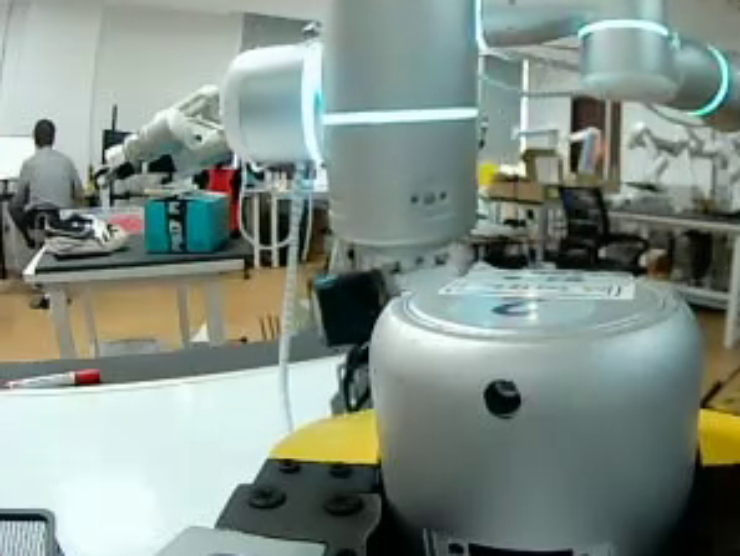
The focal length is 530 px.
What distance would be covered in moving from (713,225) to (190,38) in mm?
4647

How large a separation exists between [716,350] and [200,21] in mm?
5029

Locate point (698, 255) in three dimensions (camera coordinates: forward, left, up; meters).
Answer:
(3.285, -2.351, 0.107)

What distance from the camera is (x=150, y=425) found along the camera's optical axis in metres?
0.53

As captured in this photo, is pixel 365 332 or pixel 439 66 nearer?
pixel 439 66

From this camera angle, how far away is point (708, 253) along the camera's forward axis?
128.10 inches

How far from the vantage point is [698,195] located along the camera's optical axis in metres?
2.97

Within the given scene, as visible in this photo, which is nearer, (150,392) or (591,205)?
(150,392)

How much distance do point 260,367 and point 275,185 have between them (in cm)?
453.2

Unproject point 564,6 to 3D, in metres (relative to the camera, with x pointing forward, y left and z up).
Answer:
(0.604, -0.245, 0.365)

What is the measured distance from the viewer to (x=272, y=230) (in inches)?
194.37

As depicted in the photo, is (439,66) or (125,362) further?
(125,362)

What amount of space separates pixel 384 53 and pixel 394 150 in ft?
0.18

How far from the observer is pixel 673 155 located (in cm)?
314.6

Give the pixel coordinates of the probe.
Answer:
(534,469)

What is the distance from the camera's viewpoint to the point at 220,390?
630mm

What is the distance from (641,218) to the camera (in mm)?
2979

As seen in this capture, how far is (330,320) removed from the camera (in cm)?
32.9
